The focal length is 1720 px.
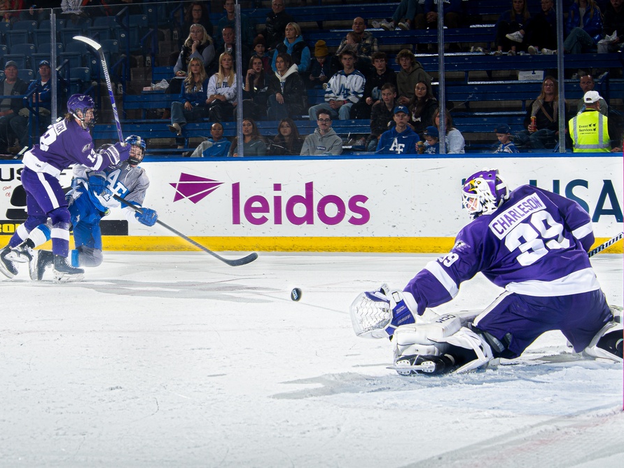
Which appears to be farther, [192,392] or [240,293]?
[240,293]

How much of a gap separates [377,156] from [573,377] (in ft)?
33.5

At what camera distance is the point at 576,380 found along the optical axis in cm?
705

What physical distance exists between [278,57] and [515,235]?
11023 mm

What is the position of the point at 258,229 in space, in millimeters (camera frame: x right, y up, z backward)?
(-558, 47, -17746)

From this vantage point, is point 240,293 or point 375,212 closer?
point 240,293

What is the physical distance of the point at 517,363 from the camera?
7699mm

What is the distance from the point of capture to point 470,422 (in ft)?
19.5

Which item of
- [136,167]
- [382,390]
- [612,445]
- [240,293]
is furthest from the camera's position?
[136,167]

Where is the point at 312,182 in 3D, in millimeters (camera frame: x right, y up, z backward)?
(7, 524, -17485)

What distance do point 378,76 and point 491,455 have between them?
12299mm

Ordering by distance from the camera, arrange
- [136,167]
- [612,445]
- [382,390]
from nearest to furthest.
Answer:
[612,445]
[382,390]
[136,167]

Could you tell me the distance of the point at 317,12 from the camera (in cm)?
1831

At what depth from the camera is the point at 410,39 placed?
57.2 ft

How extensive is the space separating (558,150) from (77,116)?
4768mm

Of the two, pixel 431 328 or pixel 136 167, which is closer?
pixel 431 328

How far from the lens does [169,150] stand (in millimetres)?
18192

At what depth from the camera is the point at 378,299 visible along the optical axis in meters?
7.12

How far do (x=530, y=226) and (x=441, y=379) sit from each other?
0.73 meters

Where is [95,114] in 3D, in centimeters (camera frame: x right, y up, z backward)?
(-229, 127, -1817)

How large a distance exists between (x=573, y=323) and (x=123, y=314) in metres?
4.26

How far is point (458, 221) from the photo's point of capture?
54.9 ft

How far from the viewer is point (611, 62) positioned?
1641 centimetres
